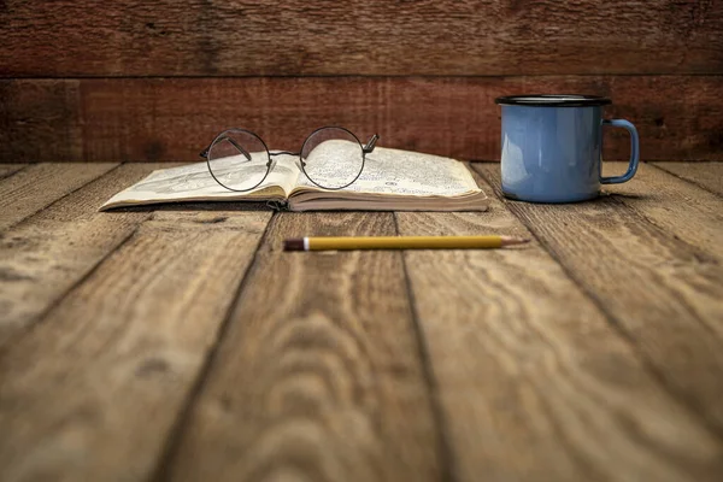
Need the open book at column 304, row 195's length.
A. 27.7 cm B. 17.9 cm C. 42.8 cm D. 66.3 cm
A
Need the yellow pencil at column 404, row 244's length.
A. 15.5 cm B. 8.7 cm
A
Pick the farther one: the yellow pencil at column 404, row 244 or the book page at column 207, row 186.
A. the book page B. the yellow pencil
A
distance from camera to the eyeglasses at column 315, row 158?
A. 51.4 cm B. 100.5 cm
B
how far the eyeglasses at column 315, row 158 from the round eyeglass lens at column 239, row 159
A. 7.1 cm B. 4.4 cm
A
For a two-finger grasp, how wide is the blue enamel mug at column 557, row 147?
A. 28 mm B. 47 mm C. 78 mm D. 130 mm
C
